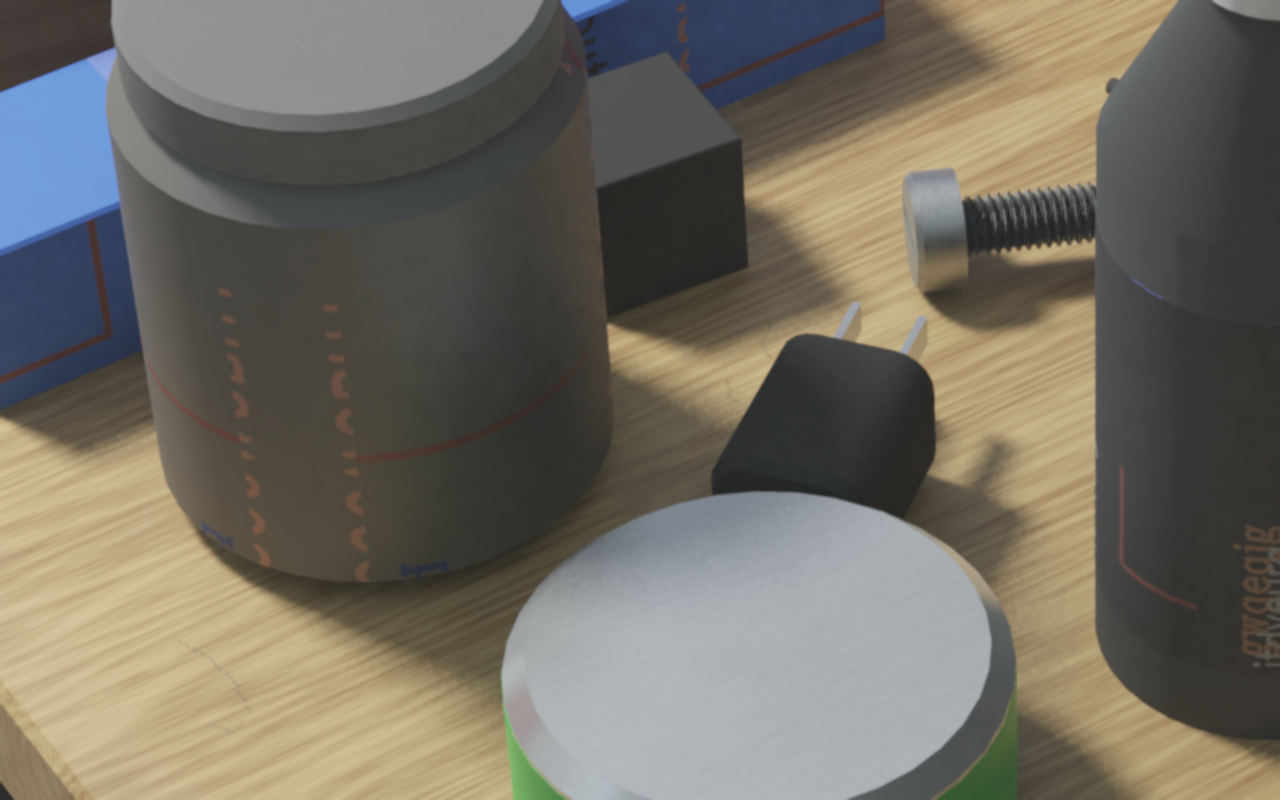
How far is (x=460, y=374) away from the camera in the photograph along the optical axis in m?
0.874

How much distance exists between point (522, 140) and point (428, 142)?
0.021 meters

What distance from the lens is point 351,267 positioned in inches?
33.60

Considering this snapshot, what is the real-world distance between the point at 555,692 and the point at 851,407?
0.091m

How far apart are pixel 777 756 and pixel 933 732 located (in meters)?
0.026

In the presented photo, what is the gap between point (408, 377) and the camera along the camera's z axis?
871 millimetres

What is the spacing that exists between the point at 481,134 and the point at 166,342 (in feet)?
0.245

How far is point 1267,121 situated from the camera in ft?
2.599

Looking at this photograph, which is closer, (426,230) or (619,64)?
(426,230)

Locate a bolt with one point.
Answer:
[984, 224]

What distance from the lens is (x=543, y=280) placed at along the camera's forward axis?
876 millimetres

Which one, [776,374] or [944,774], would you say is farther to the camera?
[776,374]

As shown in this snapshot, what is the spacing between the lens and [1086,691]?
0.877 metres

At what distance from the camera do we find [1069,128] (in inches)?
39.25

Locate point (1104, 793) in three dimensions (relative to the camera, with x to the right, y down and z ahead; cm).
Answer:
(7.8, 6.6, 85.9)

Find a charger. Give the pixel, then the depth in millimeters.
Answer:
[837,422], 890 millimeters

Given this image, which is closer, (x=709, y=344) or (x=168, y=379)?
(x=168, y=379)

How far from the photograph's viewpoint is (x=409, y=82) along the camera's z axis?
33.24 inches

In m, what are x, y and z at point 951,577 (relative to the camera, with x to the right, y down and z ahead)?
(0.052, 0.030, 0.850)
